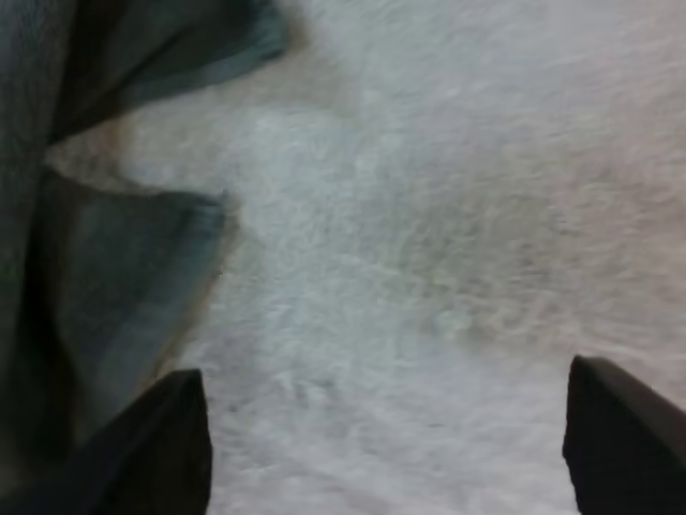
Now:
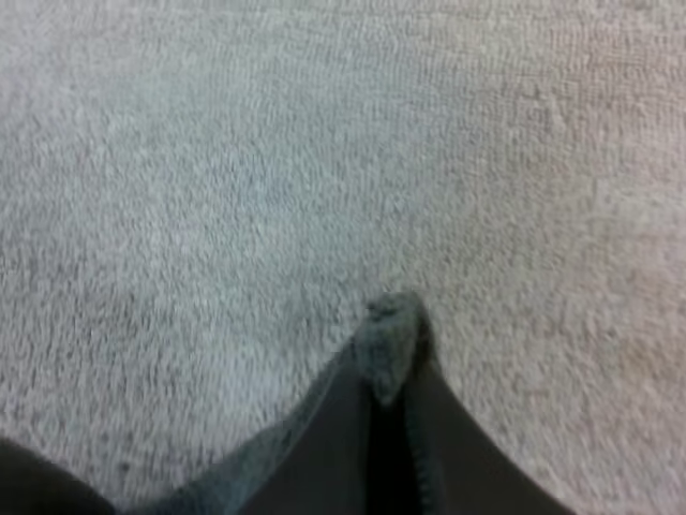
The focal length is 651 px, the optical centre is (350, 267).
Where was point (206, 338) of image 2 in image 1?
[262, 121]
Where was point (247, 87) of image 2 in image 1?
out of view
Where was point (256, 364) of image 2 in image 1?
[305, 154]
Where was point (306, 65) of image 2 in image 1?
out of view
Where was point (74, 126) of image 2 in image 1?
out of view
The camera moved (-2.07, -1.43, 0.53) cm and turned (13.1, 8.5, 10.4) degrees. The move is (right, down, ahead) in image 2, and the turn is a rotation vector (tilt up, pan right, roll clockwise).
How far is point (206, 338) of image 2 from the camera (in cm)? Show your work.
In image 1: (262, 121)
Lens distortion: small
With the camera's turn undone = (262, 121) rotated by (-13.1, -8.5, -10.4) degrees = (152, 297)
Shift in x = 152 - 206 = -54 px
Pixels from centre = 152 - 350 = -198 px
Depth = (focal length * move right - pixels from centre * move ahead) / shift = (651 * (-2.07) - (-198) * 0.53) / (-54) = (-1347.57 - (-104.94)) / (-54) = -1242.63 / (-54) = 23.0 cm
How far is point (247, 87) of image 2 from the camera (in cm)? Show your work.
In image 1: out of view, so can't triangulate
Estimated depth ~ 24.5 cm
